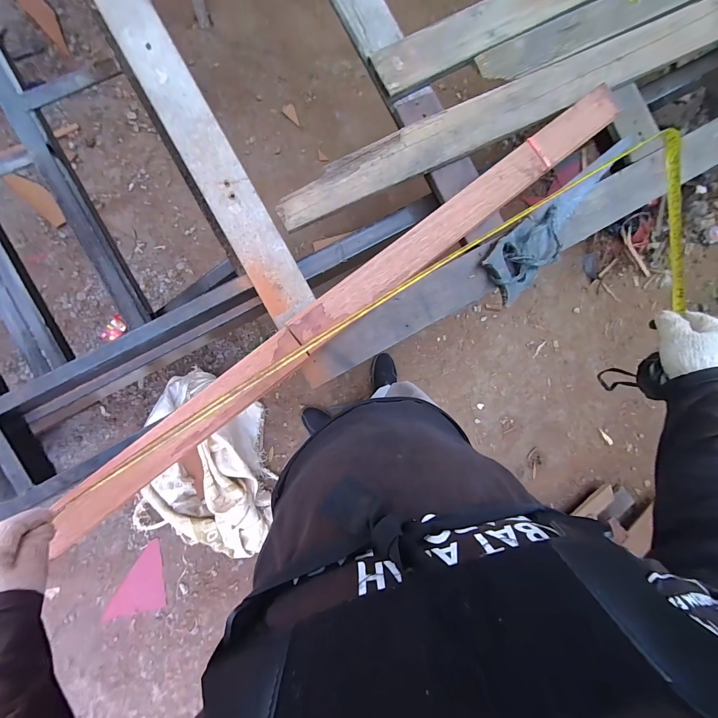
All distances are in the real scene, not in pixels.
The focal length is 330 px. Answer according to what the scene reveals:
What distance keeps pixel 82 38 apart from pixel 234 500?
2.051 m

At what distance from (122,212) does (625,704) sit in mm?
1762

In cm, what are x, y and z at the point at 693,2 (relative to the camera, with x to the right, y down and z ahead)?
(71.5, -76.0, 71.7)

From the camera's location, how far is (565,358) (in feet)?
4.823

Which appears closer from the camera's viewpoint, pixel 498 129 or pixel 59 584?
pixel 498 129

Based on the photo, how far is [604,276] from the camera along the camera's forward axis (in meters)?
1.532

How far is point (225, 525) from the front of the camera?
3.661 feet

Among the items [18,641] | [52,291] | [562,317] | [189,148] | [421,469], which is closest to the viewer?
[421,469]

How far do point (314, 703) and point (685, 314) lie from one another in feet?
1.949

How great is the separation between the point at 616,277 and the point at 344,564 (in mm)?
1861

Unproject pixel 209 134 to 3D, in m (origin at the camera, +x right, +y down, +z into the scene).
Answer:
(-0.281, -0.422, 0.625)

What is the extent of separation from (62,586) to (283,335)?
4.440 ft

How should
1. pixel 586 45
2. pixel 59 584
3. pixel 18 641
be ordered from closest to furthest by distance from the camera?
pixel 18 641
pixel 586 45
pixel 59 584

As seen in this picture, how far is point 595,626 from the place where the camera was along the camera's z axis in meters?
0.144

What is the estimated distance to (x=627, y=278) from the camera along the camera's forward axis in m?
1.545

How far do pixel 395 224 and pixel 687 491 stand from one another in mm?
630

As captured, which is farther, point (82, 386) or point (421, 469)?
point (82, 386)

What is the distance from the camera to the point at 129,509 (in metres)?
1.173

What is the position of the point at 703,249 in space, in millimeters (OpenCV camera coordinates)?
(1678, -532, 1620)

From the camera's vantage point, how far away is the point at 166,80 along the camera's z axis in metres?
0.628

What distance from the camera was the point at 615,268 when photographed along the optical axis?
5.033ft

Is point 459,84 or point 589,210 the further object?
point 459,84

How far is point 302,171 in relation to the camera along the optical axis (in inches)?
55.53
